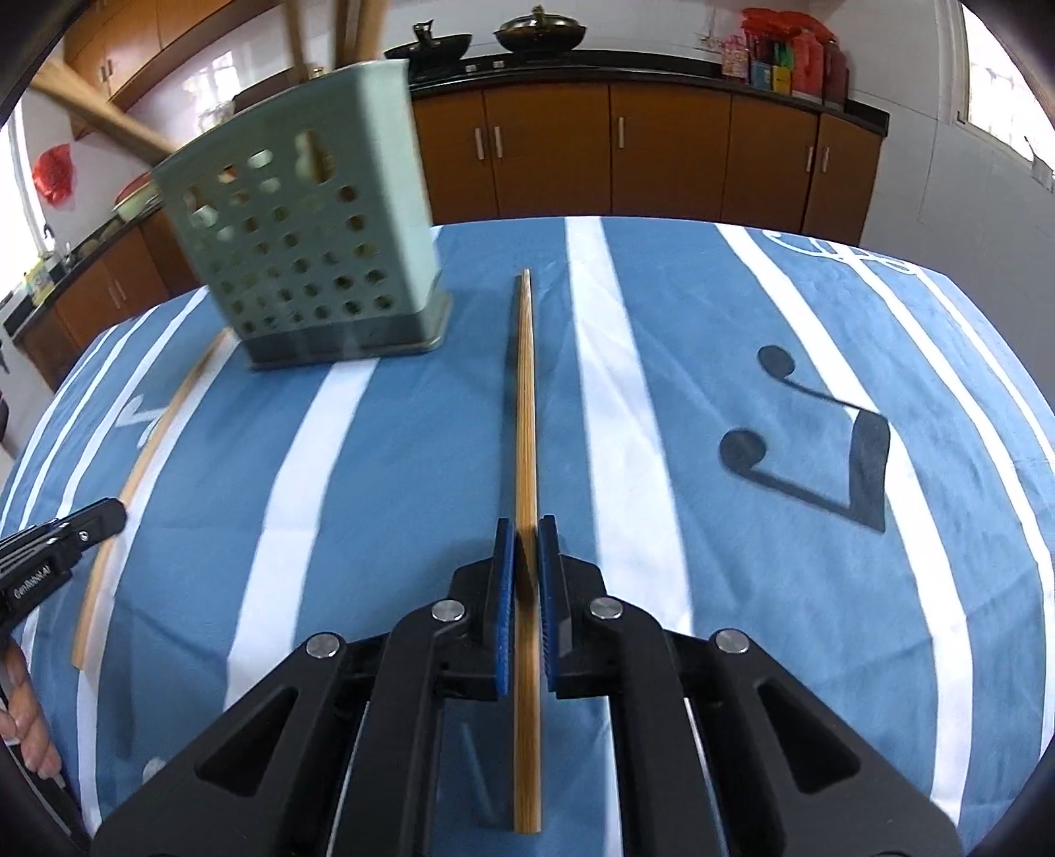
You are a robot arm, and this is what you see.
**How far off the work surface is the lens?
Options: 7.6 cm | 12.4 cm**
12.4 cm

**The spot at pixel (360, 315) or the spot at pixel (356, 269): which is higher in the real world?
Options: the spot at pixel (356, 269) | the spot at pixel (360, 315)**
the spot at pixel (356, 269)

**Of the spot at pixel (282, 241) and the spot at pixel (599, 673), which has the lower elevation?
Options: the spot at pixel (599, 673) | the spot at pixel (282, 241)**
the spot at pixel (599, 673)

